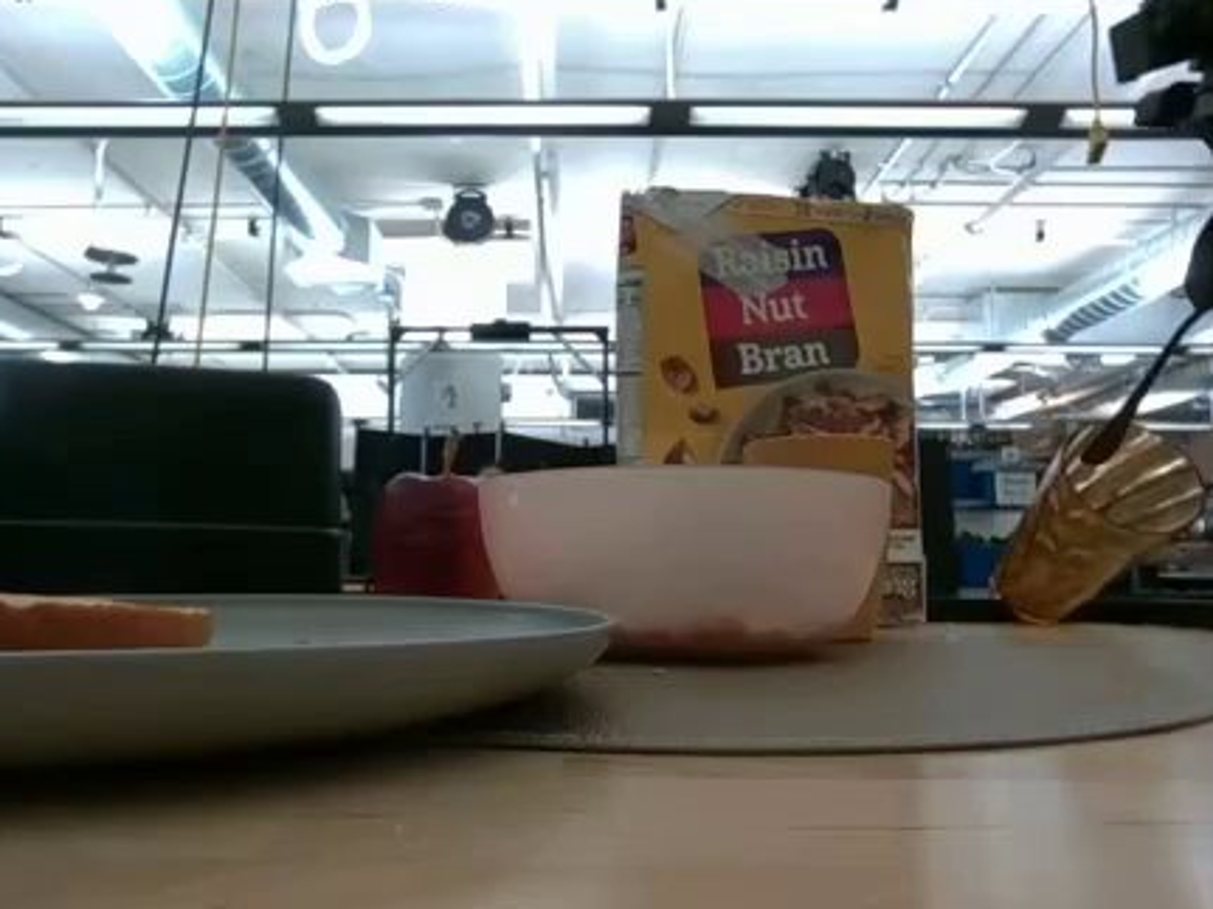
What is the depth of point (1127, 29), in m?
0.488
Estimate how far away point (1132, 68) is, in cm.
49.3
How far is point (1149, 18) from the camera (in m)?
0.470
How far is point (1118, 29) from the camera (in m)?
0.495
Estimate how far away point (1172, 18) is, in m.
0.459
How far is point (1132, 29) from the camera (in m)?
0.483
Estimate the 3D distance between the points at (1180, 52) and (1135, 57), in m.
0.023
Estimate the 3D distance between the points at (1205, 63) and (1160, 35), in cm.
6.5
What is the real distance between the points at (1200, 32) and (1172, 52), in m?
0.016
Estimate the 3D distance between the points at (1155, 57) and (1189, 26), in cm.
2.1
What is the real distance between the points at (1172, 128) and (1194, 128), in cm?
6.6
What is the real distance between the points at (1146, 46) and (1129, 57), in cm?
1.6
